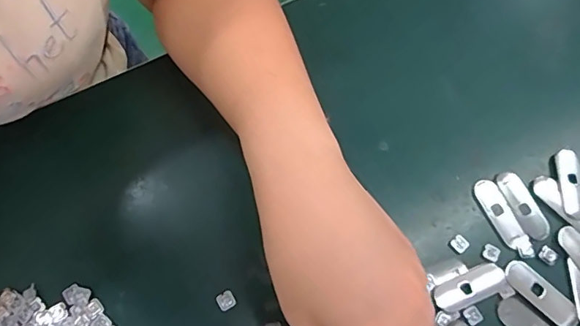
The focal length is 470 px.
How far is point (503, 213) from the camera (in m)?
0.322
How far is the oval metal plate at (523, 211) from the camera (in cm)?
32.7
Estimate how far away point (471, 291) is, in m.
0.303
